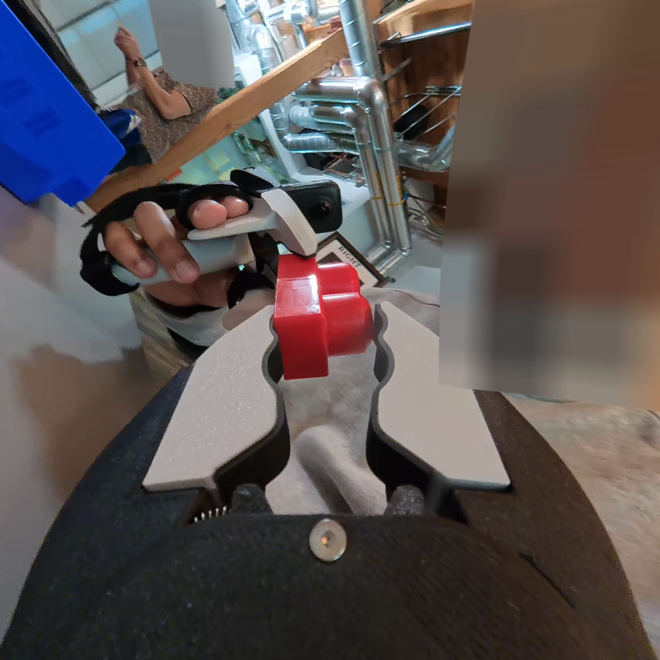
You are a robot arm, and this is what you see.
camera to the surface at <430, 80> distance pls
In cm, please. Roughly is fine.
290
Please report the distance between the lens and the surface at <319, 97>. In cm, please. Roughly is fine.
272
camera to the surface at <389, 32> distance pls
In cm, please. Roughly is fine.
249
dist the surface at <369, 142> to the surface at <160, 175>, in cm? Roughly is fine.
174
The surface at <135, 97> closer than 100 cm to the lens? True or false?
False.
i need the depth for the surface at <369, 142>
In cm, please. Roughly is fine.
269
